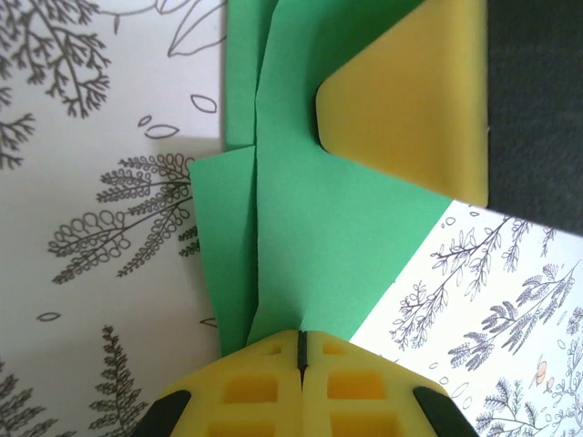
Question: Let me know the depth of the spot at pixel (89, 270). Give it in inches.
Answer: 2.6 inches

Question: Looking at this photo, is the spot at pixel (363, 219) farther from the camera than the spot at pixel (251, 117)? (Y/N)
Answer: Y

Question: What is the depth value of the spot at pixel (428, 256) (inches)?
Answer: 4.7 inches

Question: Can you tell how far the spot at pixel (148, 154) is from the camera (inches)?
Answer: 2.7 inches

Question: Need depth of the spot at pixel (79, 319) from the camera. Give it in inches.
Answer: 2.6 inches

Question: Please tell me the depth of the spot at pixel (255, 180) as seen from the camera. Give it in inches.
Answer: 3.1 inches

